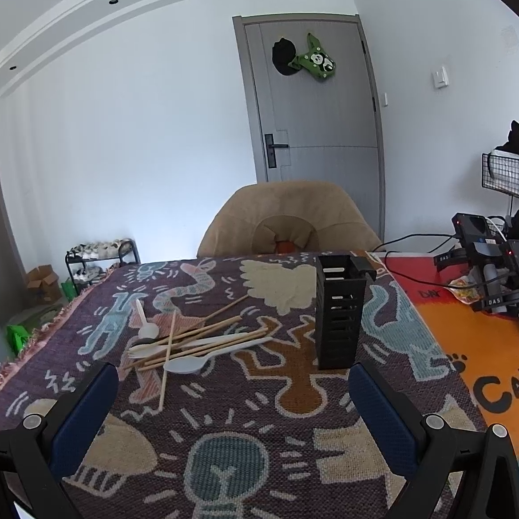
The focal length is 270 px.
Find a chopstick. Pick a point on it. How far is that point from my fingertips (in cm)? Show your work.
Where the fingertips would meet: pixel (235, 360), depth ≈ 12.9 cm
Chopstick: pixel (200, 351), depth ≈ 37.6 cm
Ahead = object depth − fingertip depth = 37.6 − 12.9 = 24.7 cm
Right of the fingertips ≈ -4.7 cm
Down from the fingertips ≈ 5.6 cm
Total distance = √(ahead² + right² + down²) = √(24.7² + (-4.7)² + 5.6²) = 25.8 cm
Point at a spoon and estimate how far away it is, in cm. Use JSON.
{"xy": [148, 331], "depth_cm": 43.2}
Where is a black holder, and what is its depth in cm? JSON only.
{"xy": [345, 323], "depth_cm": 28.1}
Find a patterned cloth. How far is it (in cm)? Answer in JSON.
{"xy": [259, 457], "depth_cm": 22.2}
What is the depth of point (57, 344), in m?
0.43
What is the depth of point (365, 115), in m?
1.39
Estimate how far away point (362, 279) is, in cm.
25.8
